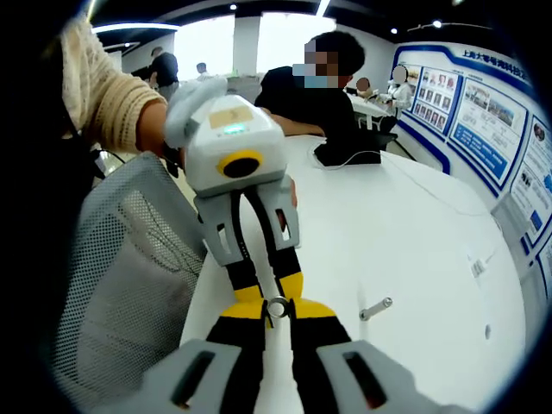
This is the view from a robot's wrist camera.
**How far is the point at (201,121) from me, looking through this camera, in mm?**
90 millimetres

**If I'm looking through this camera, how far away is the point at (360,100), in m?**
1.864 metres

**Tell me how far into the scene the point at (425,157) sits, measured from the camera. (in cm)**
210.4 centimetres

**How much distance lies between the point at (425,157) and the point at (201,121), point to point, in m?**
3.241 metres

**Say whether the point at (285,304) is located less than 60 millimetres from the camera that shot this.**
no

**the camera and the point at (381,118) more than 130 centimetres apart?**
yes

